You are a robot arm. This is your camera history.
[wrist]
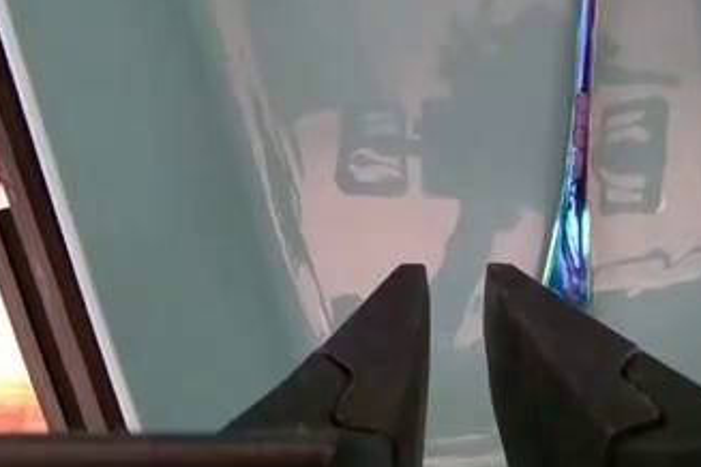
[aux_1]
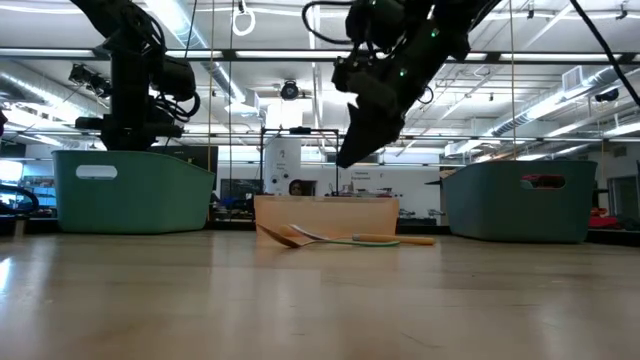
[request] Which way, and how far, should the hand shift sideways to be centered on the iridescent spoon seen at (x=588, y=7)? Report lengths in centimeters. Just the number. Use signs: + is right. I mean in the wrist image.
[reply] 4.0
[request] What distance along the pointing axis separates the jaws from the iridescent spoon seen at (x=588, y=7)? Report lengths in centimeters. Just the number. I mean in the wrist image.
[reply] 9.0
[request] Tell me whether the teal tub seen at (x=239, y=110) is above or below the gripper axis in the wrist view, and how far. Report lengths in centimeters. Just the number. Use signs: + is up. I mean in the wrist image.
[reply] 0.7
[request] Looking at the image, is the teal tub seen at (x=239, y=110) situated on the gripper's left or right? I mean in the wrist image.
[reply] left
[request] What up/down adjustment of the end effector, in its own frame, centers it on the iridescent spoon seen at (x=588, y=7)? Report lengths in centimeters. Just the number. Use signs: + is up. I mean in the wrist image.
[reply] 3.6
